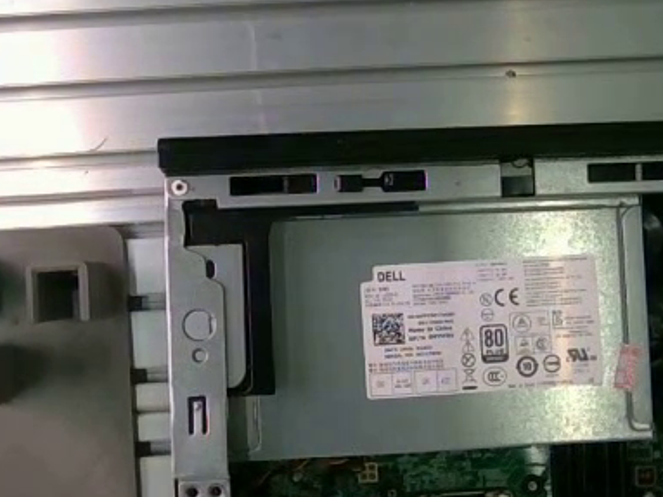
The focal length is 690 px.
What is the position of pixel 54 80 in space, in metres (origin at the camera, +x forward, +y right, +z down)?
(0.370, -0.153, -0.093)

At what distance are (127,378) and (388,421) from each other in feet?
0.630

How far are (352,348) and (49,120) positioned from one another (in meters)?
0.243

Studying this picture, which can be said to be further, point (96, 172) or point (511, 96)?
point (511, 96)

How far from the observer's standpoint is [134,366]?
366 millimetres

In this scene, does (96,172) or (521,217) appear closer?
(521,217)

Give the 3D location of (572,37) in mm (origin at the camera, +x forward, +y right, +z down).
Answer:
(399, 136, -120)

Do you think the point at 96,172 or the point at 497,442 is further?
the point at 96,172

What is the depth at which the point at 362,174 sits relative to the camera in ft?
0.697

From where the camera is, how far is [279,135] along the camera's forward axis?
0.209 meters

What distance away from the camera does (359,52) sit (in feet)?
1.269

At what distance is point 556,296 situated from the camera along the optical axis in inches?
8.90

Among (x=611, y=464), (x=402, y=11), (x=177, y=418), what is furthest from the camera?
(x=402, y=11)

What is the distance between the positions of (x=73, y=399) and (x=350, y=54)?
24.3 centimetres

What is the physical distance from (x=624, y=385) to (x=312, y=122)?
220 millimetres

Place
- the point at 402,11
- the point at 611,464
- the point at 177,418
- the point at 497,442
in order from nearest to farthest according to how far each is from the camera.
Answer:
1. the point at 177,418
2. the point at 497,442
3. the point at 611,464
4. the point at 402,11

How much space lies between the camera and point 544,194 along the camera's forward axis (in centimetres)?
21.9

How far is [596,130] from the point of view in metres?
0.218

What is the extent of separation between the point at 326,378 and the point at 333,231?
0.154ft

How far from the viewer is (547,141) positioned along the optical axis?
21.6 centimetres

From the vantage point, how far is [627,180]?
0.725ft

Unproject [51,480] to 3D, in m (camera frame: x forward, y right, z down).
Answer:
(0.354, -0.150, 0.124)

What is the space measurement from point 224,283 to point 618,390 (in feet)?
0.433
